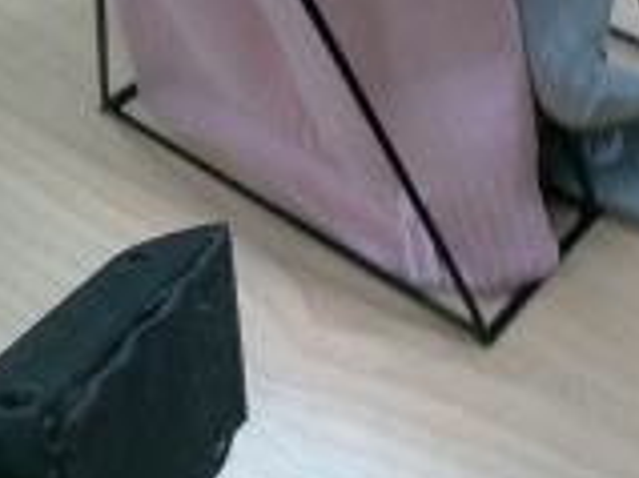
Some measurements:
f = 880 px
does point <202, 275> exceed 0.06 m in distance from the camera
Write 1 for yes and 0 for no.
1
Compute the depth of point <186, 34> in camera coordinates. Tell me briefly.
The camera is separated from point <186, 34> by 0.287 m.
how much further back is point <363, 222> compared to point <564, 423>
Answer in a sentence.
How much farther point <363, 222> is than point <564, 423> from the camera: 0.056 m.
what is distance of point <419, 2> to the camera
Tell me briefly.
From the lens, point <419, 2> is about 0.217 m away.
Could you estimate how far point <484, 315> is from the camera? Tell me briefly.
Point <484, 315> has a depth from the camera of 0.275 m.
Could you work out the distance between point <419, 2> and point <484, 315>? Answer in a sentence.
Taking depth into account, point <419, 2> and point <484, 315> are 0.106 m apart.
